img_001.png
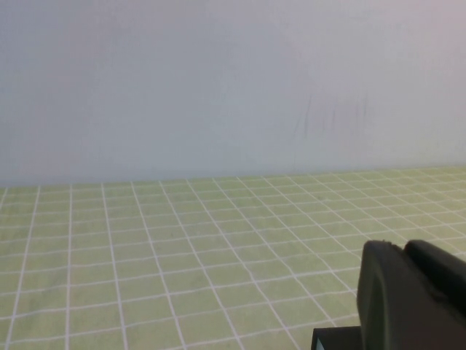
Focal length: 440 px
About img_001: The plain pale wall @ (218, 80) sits 72.5 cm from the camera.
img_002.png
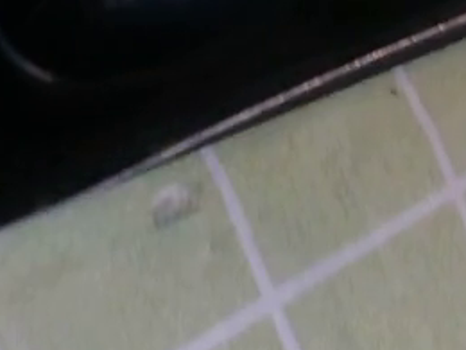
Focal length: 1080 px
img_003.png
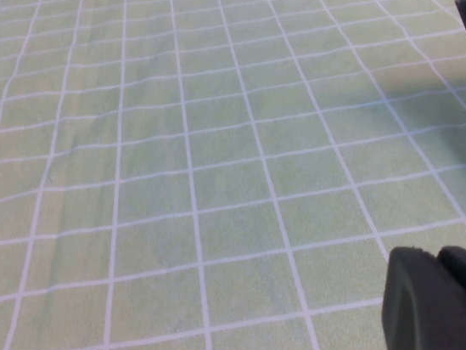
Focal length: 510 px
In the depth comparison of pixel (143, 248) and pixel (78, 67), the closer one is pixel (143, 248).
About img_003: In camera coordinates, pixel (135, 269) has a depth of 27.4 cm.
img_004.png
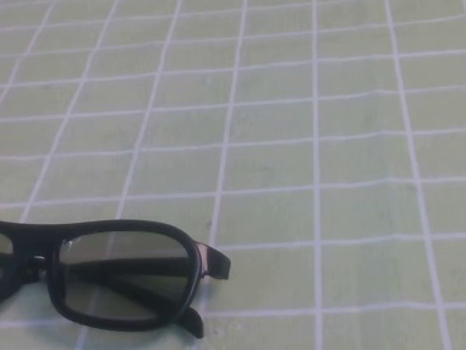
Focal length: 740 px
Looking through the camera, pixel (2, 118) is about 45.6 cm away.
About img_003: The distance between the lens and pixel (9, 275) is 27.9 cm.
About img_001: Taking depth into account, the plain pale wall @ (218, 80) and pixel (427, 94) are 41.8 cm apart.
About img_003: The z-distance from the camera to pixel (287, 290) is 25.4 cm.
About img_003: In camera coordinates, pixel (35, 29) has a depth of 50.7 cm.
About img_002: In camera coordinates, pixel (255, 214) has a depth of 17.5 cm.
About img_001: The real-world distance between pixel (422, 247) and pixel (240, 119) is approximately 66.9 cm.
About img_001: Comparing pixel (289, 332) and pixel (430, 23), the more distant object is pixel (430, 23).
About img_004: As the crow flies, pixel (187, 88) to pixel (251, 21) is 8.8 cm.
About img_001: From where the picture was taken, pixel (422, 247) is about 10.6 cm away.
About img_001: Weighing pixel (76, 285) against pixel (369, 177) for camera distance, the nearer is pixel (76, 285).
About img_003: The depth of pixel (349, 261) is 26.4 cm.
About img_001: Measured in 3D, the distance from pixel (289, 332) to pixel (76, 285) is 22.2 cm.
